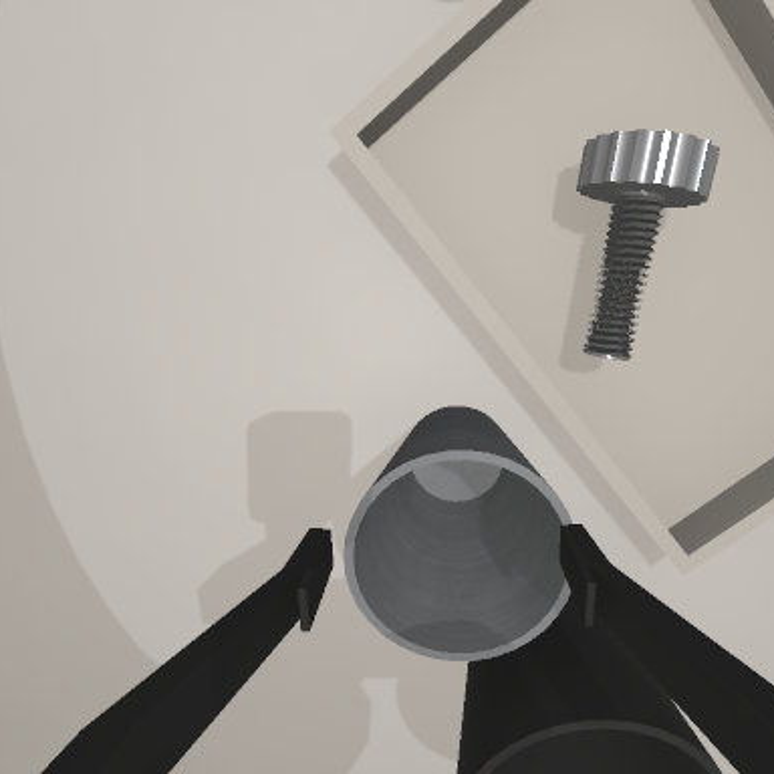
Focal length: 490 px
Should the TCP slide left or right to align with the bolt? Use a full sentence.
The bolt is positioned to the gripper's right.
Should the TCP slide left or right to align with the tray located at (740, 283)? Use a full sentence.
The tray is positioned to the gripper's right.
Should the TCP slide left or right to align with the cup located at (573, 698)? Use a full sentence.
The cup located at (573, 698) is positioned to the gripper's right.
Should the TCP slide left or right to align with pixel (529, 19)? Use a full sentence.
Pixel (529, 19) is positioned to the gripper's right.
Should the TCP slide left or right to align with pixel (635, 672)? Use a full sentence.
Pixel (635, 672) is positioned to the gripper's right.
